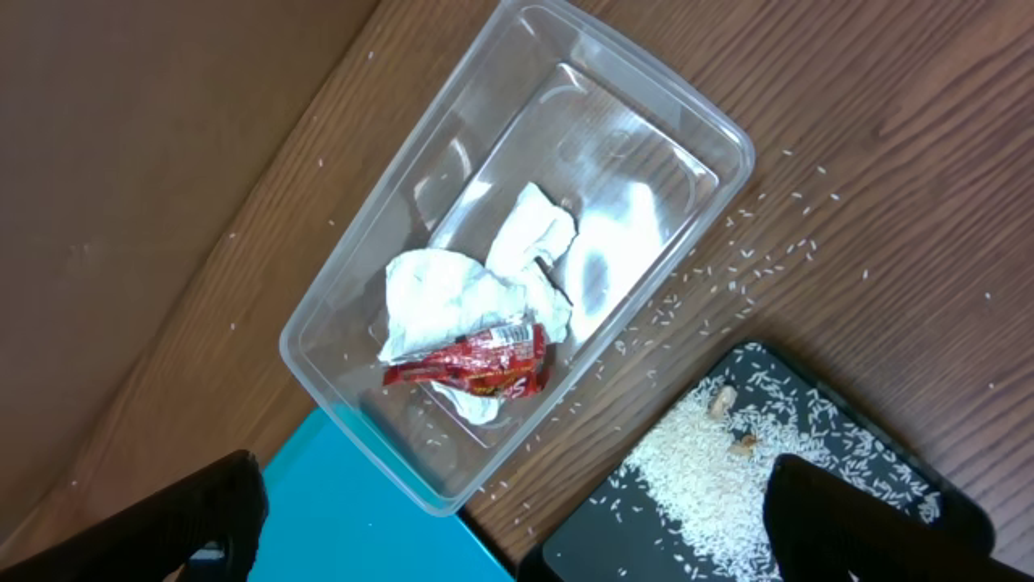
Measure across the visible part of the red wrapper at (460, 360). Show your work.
Real span ≈ 10.9 cm
Edge pixels: (406, 360), (542, 360)
Span in pixels = 542 - 406 = 136 px
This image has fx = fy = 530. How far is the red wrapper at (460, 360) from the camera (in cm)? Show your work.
Depth = focal length × real span / span in pixels = 530 × 10.9 / 136 = 42.5 cm
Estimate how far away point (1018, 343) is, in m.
0.328
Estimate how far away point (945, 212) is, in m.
0.337
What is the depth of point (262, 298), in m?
0.528
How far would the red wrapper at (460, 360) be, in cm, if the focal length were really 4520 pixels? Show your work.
Depth = focal length × real span / span in pixels = 4520 × 10.9 / 136 = 362.3 cm
